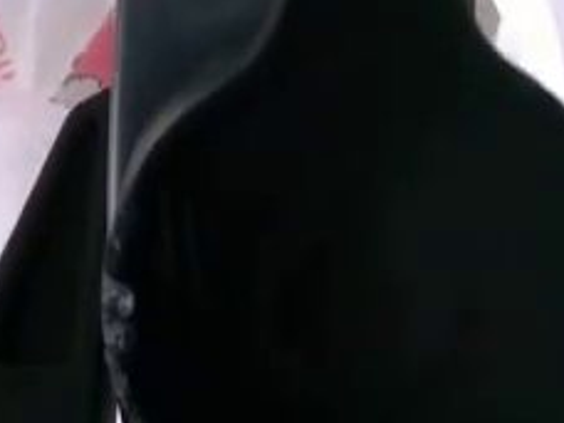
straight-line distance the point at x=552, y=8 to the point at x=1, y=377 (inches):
7.5
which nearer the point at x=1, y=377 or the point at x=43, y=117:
point at x=1, y=377
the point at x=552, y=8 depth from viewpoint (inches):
8.9
